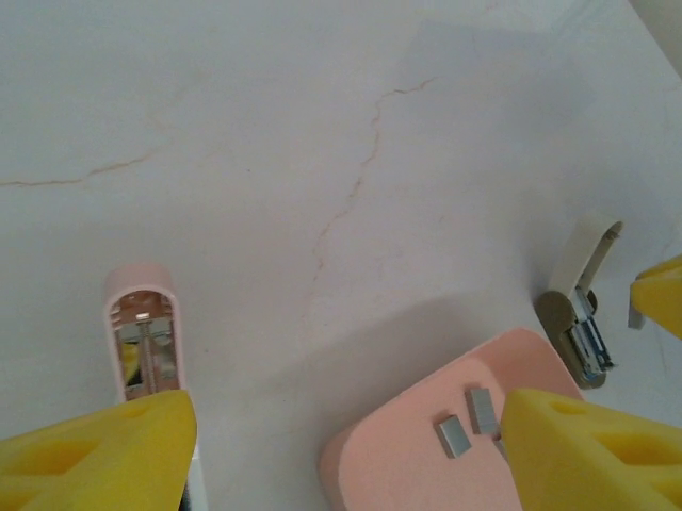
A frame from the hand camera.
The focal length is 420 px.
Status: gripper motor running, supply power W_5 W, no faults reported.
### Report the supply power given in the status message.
The supply power is W_5 W.

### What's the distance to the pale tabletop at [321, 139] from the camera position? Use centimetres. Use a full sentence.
The range from the camera to the pale tabletop at [321, 139] is 26.6 cm.

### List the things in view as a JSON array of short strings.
["pale tabletop", "pink stapler", "beige and brown stapler", "pink tray", "small metal staple blocks", "yellow gripper fingers"]

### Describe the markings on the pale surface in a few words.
thin, wandering brownish veins

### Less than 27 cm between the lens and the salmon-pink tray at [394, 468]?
yes

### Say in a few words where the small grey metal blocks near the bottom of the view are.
inside the pink tray

